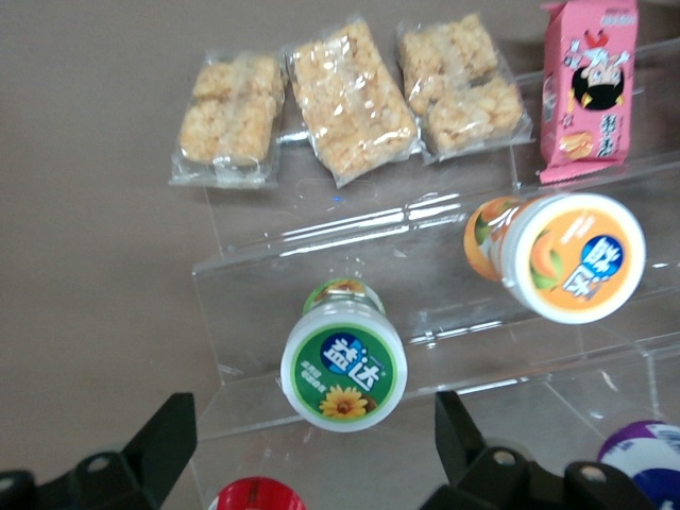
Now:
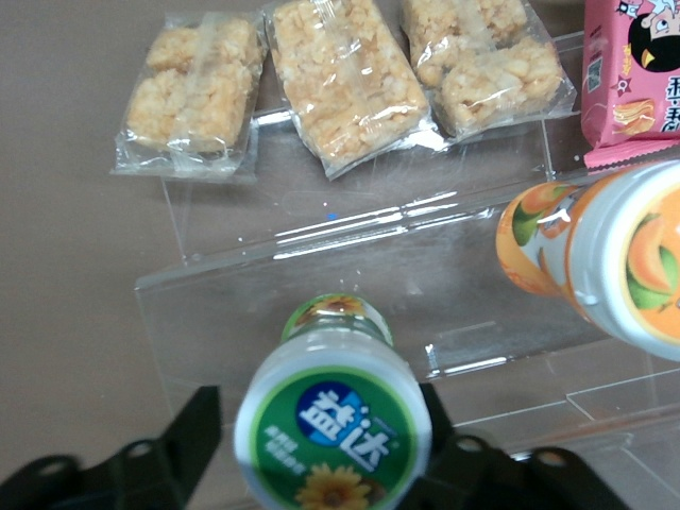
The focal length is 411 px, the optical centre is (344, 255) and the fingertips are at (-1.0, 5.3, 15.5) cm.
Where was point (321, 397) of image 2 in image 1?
[336, 342]
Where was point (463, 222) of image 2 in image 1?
[441, 225]
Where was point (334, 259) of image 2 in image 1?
[342, 253]
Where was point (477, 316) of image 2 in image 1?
[450, 296]
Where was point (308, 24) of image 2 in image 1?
[322, 63]
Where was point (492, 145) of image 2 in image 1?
[471, 159]
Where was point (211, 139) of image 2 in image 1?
[247, 158]
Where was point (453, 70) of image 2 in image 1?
[437, 104]
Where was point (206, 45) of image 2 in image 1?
[241, 79]
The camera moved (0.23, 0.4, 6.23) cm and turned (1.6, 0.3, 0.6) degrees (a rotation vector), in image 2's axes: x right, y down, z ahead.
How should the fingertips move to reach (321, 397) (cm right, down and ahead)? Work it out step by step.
Match in image 1: (336, 342)
Lens distortion: small
With the camera's turn undone = (336, 342) rotated by (-1.6, -0.3, -0.6) degrees = (335, 354)
Disparity in y = 354 - 397 = -43 px
Pixels from centre = 354 - 255 = 99 px
Depth = (focal length * move down - pixels from centre * move ahead) / disparity = (411 * 0.4 - 99 * 6.23) / (-43) = (164.4 - 616.77) / (-43) = -452.37 / (-43) = 10.5 cm
Right of the camera = (x - centre x) * depth / focal length = (321 - 344) * 10.5 / 411 = -0.6 cm
Down from the camera = (y - centre y) * depth / focal length = (397 - 255) * 10.5 / 411 = 3.6 cm
Offset = (right, down, depth) - fingertips = (-0.6, 3.6, 10.5) - (-1.0, 5.3, 15.5) = (0.4, -1.7, -5.0) cm
Is that point where the fingertips would close? no
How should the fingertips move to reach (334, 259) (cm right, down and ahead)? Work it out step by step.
Match in image 1: (342, 253)
Lens distortion: small
With the camera's turn undone = (342, 253) rotated by (-1.6, -0.3, -0.6) degrees = (340, 265)
Disparity in x = 340 - 334 = 6 px, too small to triangulate
Depth ~ 26.8 cm
Right of the camera = (x - centre x) * depth / focal length = (334 - 344) * 26.8 / 411 = -0.7 cm
Down from the camera = (y - centre y) * depth / focal length = (259 - 255) * 26.8 / 411 = 0.3 cm
Offset = (right, down, depth) - fingertips = (-0.7, 0.3, 26.8) - (-1.0, 5.3, 15.5) = (0.3, -5.0, 11.3) cm
Is that point where the fingertips would close? no
